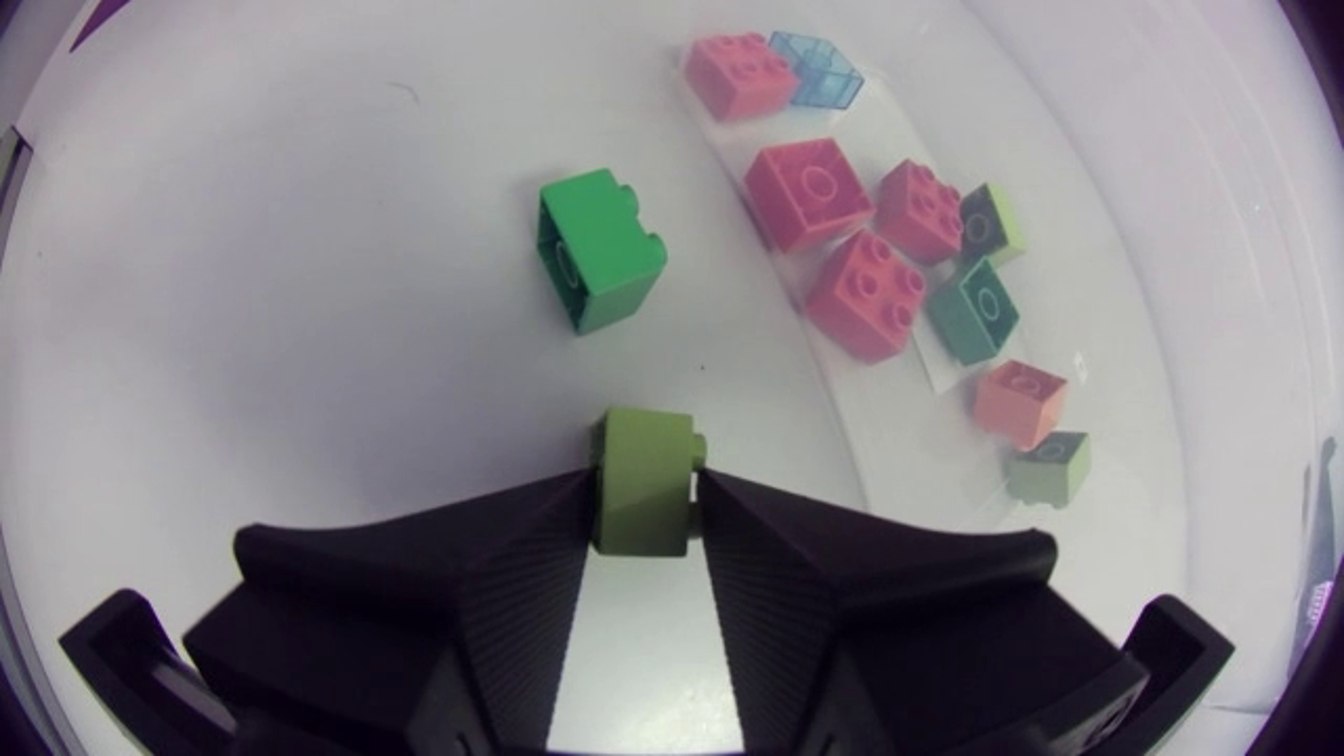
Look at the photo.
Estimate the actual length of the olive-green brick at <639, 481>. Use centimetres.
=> 3.1
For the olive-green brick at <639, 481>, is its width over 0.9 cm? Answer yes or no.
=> yes
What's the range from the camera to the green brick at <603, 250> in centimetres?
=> 10.8
